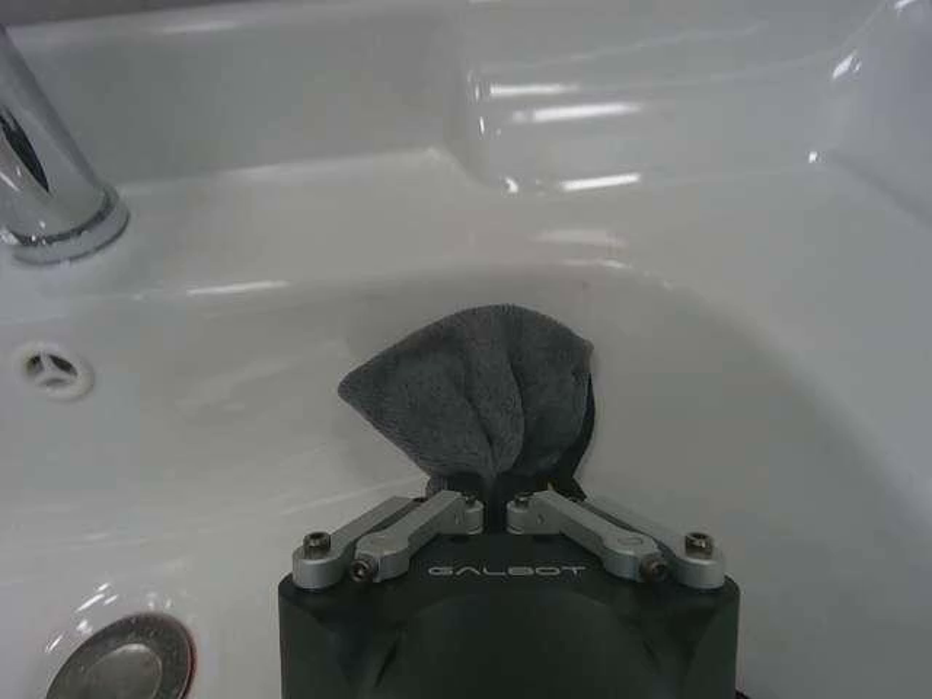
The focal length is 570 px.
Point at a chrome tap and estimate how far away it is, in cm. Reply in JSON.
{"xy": [60, 214], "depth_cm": 22.4}
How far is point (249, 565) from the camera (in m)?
0.241
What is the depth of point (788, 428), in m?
0.158
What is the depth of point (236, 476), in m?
0.241
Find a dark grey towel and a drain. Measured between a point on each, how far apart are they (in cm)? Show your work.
Dark grey towel: at (481, 393), depth ≈ 18.0 cm
Drain: at (137, 658), depth ≈ 23.4 cm
Offset in the image plane ≈ 18.2 cm
Depth offset = 23.4 - 18.0 = 5.4 cm
Straight-line distance = √(offset in the image plane² + depth offset²) = √(18.2² + 5.4²) = 19.0 cm
